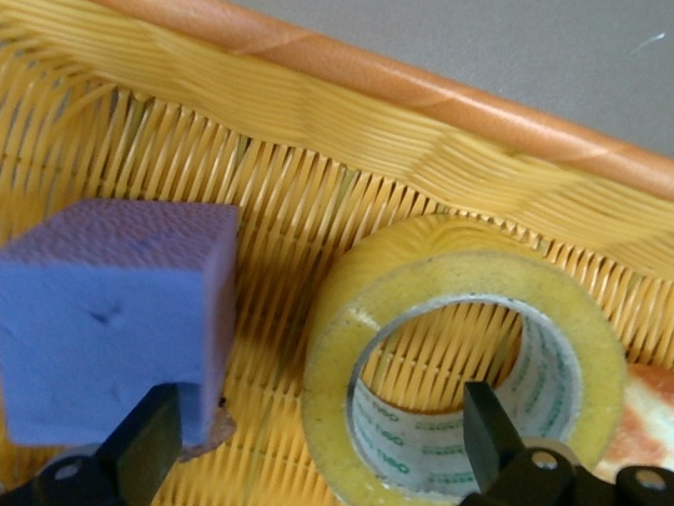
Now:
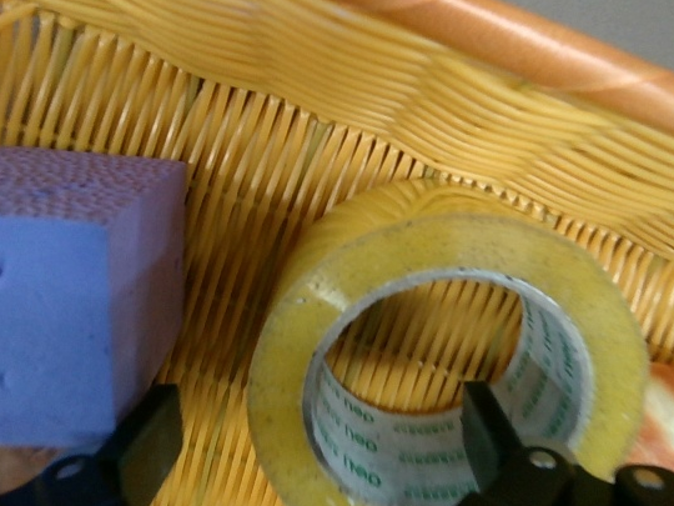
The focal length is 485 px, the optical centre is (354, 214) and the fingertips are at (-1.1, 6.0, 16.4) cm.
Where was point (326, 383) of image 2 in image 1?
[358, 389]
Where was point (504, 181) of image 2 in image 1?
[504, 215]
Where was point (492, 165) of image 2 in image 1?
[494, 204]
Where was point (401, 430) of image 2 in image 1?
[422, 427]
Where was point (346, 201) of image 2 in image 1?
[371, 235]
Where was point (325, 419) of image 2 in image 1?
[360, 418]
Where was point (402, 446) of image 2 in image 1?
[424, 441]
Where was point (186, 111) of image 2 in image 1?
[237, 164]
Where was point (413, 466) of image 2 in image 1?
[434, 457]
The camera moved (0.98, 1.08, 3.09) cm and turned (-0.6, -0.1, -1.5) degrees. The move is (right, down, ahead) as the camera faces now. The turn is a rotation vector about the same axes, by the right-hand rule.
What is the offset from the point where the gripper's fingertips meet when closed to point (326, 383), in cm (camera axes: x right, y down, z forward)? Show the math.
In image 1: (358, 389)
Lens distortion: small
Corrected for the turn = (358, 389) rotated by (0.6, 0.1, 1.5) degrees = (354, 383)
Shift in x = 354 - 326 = 28 px
Pixels from centre = 354 - 354 = 0 px
Depth = (focal length * move right - pixels from centre * move ahead) / shift = (485 * 0.98 - 0 * 3.09) / 28 = (475.3 - 0) / 28 = 475.3 / 28 = 17.0 cm
Right of the camera = (x - centre x) * depth / focal length = (326 - 354) * 17.0 / 485 = -1.0 cm
Down from the camera = (y - centre y) * depth / focal length = (383 - 214) * 17.0 / 485 = 5.9 cm
Offset = (right, down, depth) - fingertips = (-1.0, 5.9, 17.0) - (-1.1, 6.0, 16.4) = (0.1, -0.1, 0.6) cm
Between the fingers? maybe
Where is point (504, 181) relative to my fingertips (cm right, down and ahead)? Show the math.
In image 1: (504, 215)
Lens distortion: small
Corrected for the turn = (504, 215) rotated by (0.6, 0.1, 1.5) degrees = (505, 214)
Shift in y = 214 - 181 = 33 px
Pixels from centre = 214 - 214 = 0 px
Depth = (focal length * move down - pixels from centre * move ahead) / shift = (485 * 1.08 - 0 * 3.09) / 33 = (523.8 - 0) / 33 = 523.8 / 33 = 15.9 cm
Right of the camera = (x - centre x) * depth / focal length = (504 - 354) * 15.9 / 485 = 4.9 cm
Down from the camera = (y - centre y) * depth / focal length = (181 - 214) * 15.9 / 485 = -1.1 cm
Offset = (right, down, depth) - fingertips = (4.9, -1.1, 15.9) - (-1.1, 6.0, 16.4) = (6.0, -7.1, -0.5) cm
Between the fingers? no
